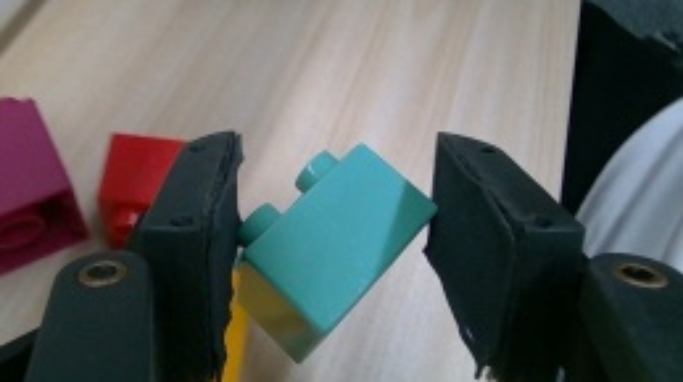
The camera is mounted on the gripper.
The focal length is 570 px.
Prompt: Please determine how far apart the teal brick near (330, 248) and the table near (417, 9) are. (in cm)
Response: 17.3cm

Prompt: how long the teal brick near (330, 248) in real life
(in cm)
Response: 3.2cm

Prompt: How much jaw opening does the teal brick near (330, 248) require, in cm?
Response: 1.6cm

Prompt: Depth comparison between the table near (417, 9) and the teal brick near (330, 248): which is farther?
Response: The table

